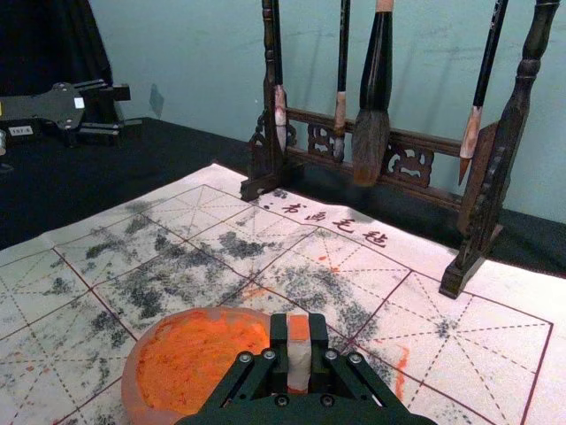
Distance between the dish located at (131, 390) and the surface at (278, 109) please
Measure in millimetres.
roughly 296 millimetres
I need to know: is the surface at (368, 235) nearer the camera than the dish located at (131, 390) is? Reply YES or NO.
NO
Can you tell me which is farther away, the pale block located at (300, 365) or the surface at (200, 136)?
the surface at (200, 136)
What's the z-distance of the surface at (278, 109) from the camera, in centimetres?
roughly 38.2 centimetres
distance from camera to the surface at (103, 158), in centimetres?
roughly 59.2 centimetres
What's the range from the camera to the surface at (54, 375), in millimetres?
roughly 228 millimetres
